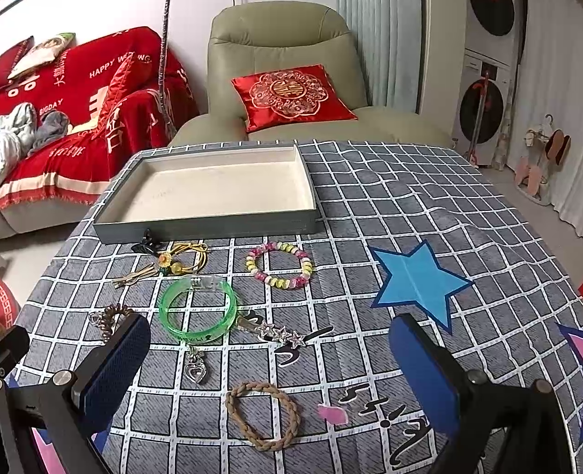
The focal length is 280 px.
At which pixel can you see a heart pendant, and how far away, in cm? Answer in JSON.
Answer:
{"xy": [196, 370], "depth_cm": 20.6}

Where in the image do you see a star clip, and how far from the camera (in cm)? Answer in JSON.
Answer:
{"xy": [276, 332], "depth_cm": 24.0}

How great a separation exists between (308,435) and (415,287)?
186 millimetres

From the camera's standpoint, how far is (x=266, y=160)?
497mm

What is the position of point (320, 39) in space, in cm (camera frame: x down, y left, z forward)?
(-99.5, -17.0, 118.1)

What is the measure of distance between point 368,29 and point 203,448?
1.68 m

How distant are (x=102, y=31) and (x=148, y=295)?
76.77 inches

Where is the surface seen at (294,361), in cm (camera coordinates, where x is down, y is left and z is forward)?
(10.4, -0.4, 22.0)

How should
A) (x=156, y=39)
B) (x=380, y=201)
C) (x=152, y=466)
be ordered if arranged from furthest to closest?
(x=156, y=39) > (x=380, y=201) > (x=152, y=466)

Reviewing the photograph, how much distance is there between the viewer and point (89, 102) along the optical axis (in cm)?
116.6

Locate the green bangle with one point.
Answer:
[198, 308]

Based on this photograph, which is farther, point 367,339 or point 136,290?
point 136,290

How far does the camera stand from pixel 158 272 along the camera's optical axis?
292 mm

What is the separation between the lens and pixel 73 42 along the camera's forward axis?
1109mm

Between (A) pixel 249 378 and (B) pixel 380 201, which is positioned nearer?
(A) pixel 249 378

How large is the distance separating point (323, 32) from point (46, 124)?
1.57 meters

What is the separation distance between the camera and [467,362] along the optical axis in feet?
0.68

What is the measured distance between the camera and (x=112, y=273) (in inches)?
11.39

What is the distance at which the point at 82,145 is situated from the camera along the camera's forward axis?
2.984 feet

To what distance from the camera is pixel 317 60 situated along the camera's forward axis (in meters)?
1.19
